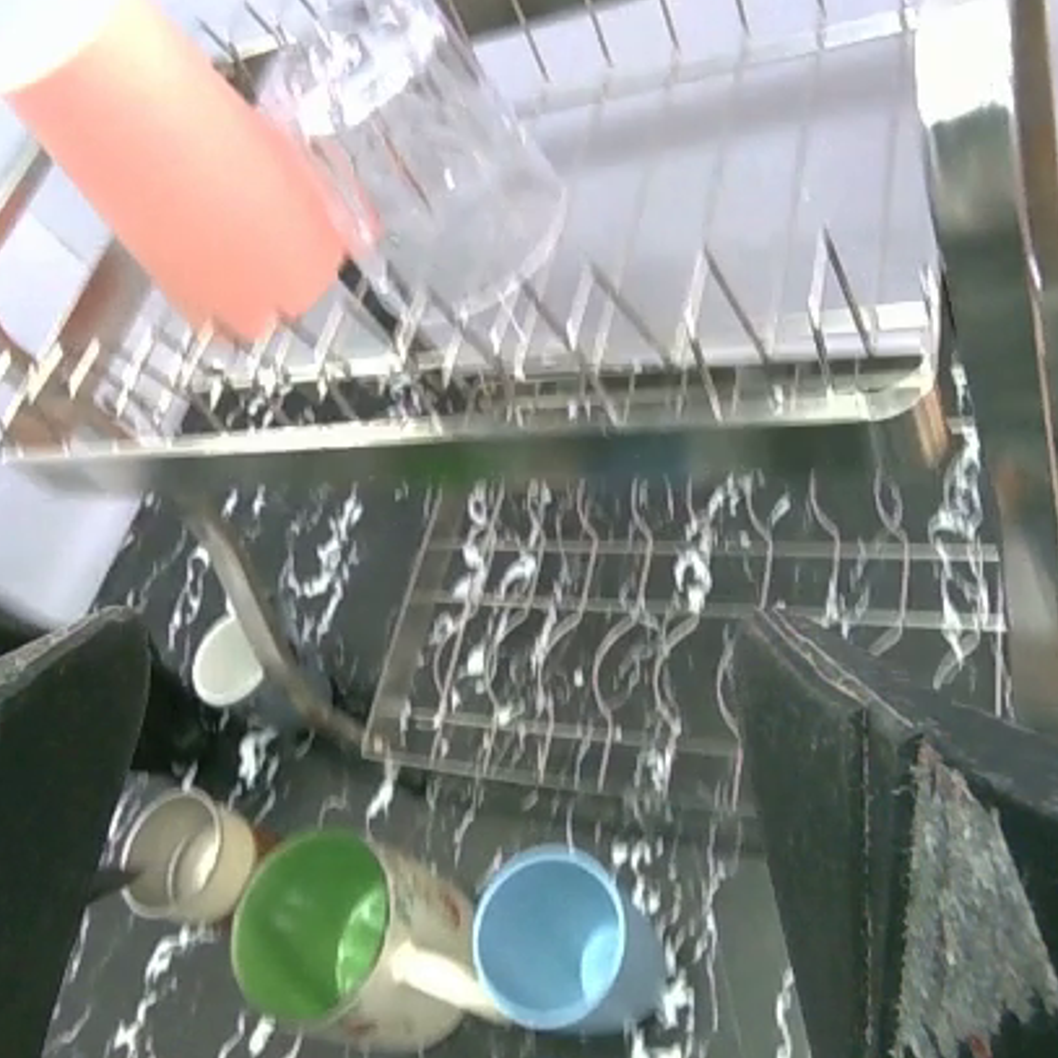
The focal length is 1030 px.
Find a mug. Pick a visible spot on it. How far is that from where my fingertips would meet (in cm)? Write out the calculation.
Where the fingertips would meet: at (440, 624), depth ≈ 14.9 cm
Mug: at (352, 934), depth ≈ 62.8 cm
Forward = object depth - fingertip depth = 62.8 - 14.9 = 47.9 cm
Right of the fingertips ≈ -8.0 cm
Down from the fingertips ≈ 24.6 cm
Distance = sqrt(forward^2 + right^2 + down^2) = sqrt(47.9^2 + (-8.0)^2 + 24.6^2) = 54.4 cm
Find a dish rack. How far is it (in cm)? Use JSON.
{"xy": [773, 76], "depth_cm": 57.0}
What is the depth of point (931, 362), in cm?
24.5
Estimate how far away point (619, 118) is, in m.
0.625
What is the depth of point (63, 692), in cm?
11.8
